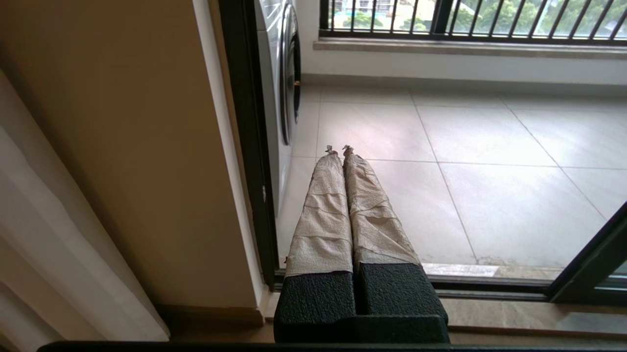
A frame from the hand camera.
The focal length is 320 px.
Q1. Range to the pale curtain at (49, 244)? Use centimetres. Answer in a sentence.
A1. Along the camera's viewing axis, the pale curtain at (49, 244) is 36.1 centimetres out.

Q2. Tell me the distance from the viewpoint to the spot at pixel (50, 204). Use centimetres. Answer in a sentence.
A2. From where the picture was taken, the spot at pixel (50, 204) is about 35.1 centimetres away.

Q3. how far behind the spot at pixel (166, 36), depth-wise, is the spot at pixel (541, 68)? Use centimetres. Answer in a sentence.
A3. From the viewpoint, the spot at pixel (541, 68) is farther than the spot at pixel (166, 36) by approximately 176.2 centimetres.

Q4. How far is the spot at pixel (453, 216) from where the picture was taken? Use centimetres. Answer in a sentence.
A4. The spot at pixel (453, 216) has a depth from the camera of 133.3 centimetres.

